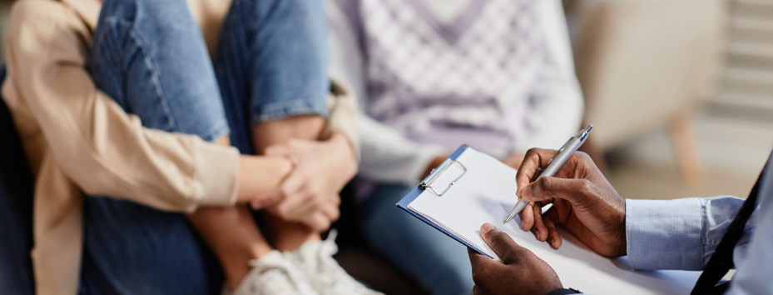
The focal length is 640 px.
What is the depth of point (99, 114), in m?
0.817
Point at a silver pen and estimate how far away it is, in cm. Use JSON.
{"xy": [555, 164], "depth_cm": 60.8}
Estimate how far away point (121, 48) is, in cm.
82.5
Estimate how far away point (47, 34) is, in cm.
81.7
